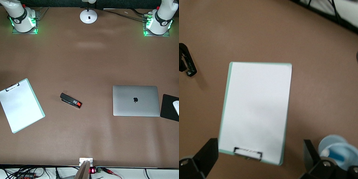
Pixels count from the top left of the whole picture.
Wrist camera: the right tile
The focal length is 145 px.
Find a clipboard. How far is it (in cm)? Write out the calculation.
Position in the image: (257, 112)
Opposite edges: (249, 157), (259, 62)
Apparent size = sqrt((259 - 249)^2 + (157 - 62)^2) = 96 px
True size: about 30.0 cm
Depth = focal length * true size / apparent size = 145 * 30.0 / 96 = 45.3 cm
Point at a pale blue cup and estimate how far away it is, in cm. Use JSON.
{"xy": [342, 153], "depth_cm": 36.1}
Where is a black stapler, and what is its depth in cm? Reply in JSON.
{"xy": [182, 60], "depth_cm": 53.4}
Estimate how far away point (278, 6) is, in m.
0.490
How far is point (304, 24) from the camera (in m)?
0.458
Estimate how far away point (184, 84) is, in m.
0.553
